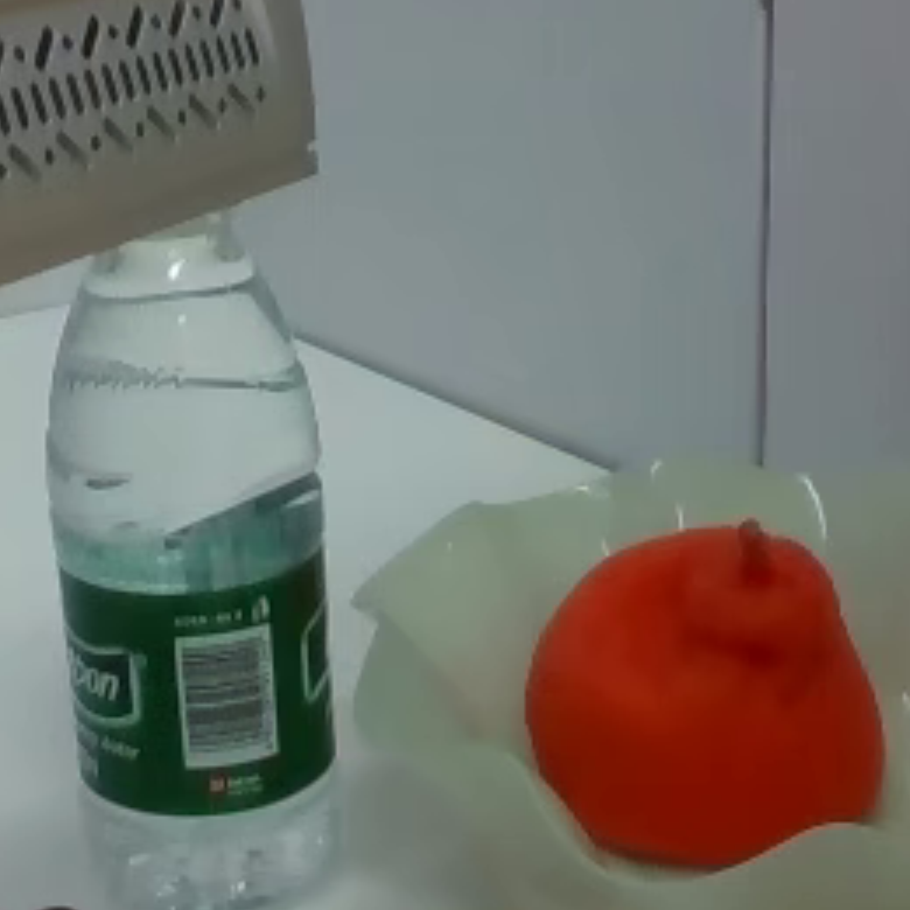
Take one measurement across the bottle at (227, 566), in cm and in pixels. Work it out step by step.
Actual size ~ 5.8 cm
Edges: (59, 582), (324, 558)
Size in the image = sqrt((324 - 59)**2 + (582 - 558)**2) = 266 px
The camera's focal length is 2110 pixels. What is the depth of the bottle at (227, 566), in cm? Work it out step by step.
Distance from the camera = focal length * actual size / size in the image = 2110 * 5.8 / 266 = 46.0 cm
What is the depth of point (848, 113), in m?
0.60
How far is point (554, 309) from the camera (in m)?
0.75
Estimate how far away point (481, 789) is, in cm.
43.7
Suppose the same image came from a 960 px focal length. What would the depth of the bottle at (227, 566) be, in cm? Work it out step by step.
Distance from the camera = focal length * actual size / size in the image = 960 * 5.8 / 266 = 20.9 cm
